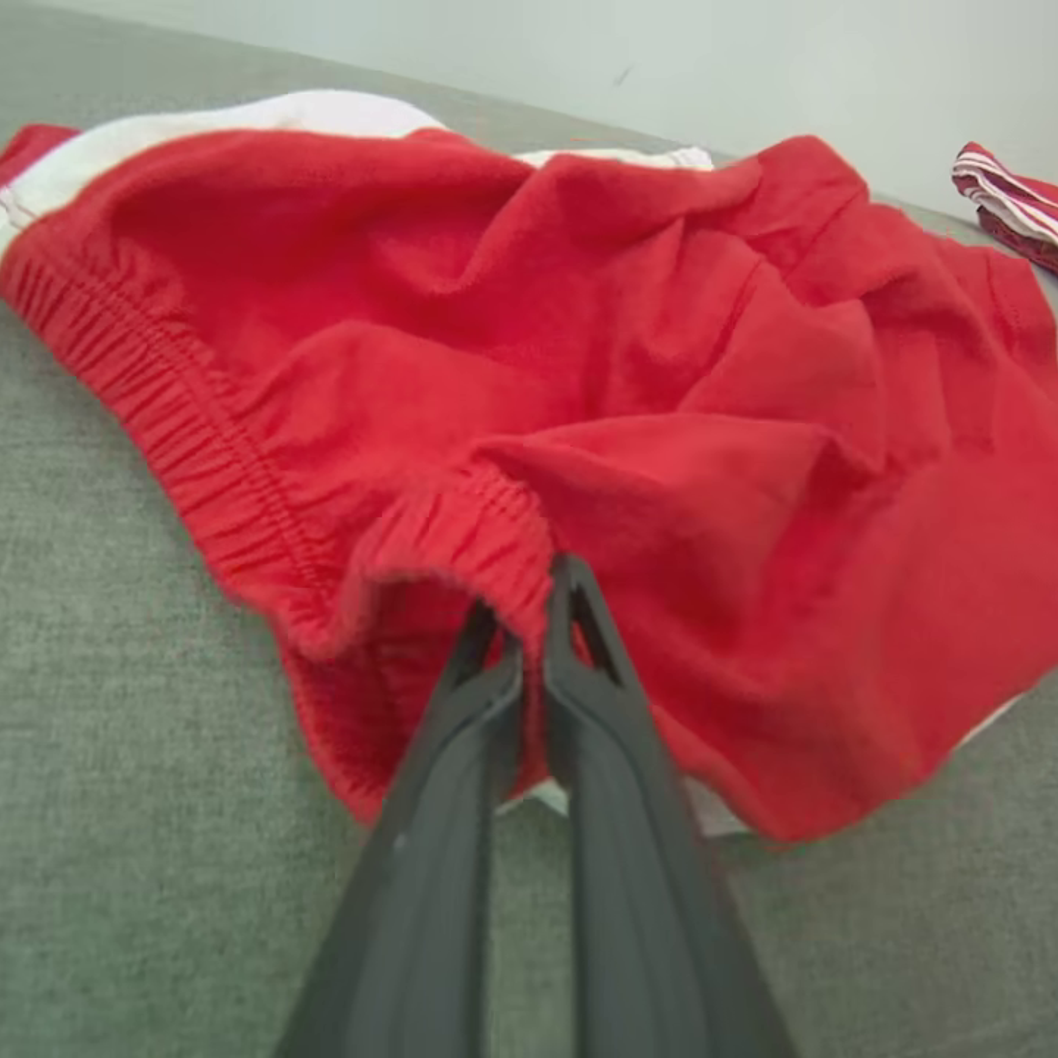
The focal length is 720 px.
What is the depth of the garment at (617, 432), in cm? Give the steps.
Actual span ≈ 18.9 cm
Endpoints: (381, 99), (879, 803)
Span in the image = √((879 - 381)² + (803 - 99)²) = 862 px
Distance = focal length · actual span / span in the image = 720 · 18.9 / 862 = 15.8 cm
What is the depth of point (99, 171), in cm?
13.5
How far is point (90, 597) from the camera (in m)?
0.115
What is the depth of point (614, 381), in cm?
15.4
